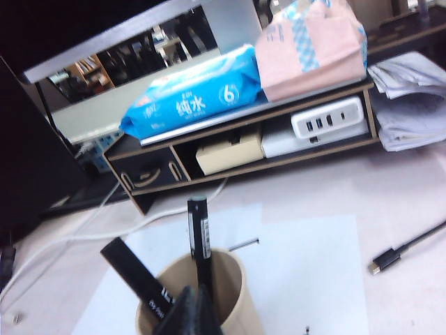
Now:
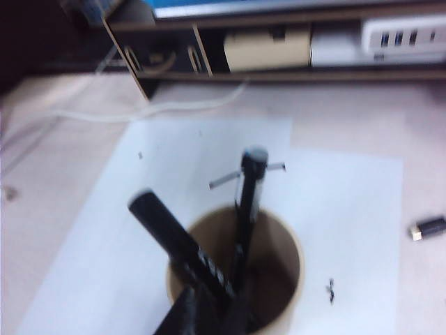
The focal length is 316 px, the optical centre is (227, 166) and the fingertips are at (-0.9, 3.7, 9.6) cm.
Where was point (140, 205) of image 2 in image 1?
[110, 249]
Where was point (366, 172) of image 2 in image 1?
[325, 230]
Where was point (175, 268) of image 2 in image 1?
[144, 309]
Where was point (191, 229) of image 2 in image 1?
[158, 277]
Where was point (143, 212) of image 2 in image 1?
[113, 255]
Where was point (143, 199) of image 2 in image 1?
[113, 242]
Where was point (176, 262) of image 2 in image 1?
[144, 303]
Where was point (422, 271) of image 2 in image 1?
[386, 300]
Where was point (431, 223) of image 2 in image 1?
[384, 255]
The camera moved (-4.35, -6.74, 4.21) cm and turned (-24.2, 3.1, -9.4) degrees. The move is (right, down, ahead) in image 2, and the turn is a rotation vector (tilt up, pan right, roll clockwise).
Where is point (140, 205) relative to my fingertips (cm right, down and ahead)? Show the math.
Match in image 1: (110, 249)
Lens distortion: small
Corrected for the turn = (110, 249) rotated by (24.2, -3.1, 9.4) degrees = (90, 92)
Shift in y = 92 - 205 = -113 px
Pixels from centre = 92 - 166 = -74 px
Depth = (focal length * move down - pixels from centre * move ahead) / shift = (316 * (-6.74) - (-74) * 4.21) / (-113) = (-2129.84 - (-311.54)) / (-113) = -1818.3 / (-113) = 16.1 cm
Right of the camera = (x - centre x) * depth / focal length = (140 - 227) * 16.1 / 316 = -4.4 cm
Down from the camera = (y - centre y) * depth / focal length = (205 - 166) * 16.1 / 316 = 2.0 cm
Offset = (right, down, depth) - fingertips = (-4.4, 2.0, 16.1) - (-0.9, 3.7, 9.6) = (-3.5, -1.7, 6.5) cm
Between the fingers? no
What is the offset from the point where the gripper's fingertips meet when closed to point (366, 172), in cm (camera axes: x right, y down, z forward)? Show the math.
Match in image 1: (325, 230)
Lens distortion: small
Corrected for the turn = (325, 230) rotated by (24.2, -3.1, 9.4) degrees = (305, 109)
Shift in y = 109 - 172 = -63 px
Pixels from centre = 109 - 166 = -57 px
Depth = (focal length * move down - pixels from centre * move ahead) / shift = (316 * (-6.74) - (-57) * 4.21) / (-63) = (-2129.84 - (-239.97)) / (-63) = -1889.87 / (-63) = 30.0 cm
Right of the camera = (x - centre x) * depth / focal length = (366 - 227) * 30.0 / 316 = 13.2 cm
Down from the camera = (y - centre y) * depth / focal length = (172 - 166) * 30.0 / 316 = 0.6 cm
Offset = (right, down, depth) - fingertips = (13.2, 0.6, 30.0) - (-0.9, 3.7, 9.6) = (14.1, -3.1, 20.4) cm
Between the fingers? no
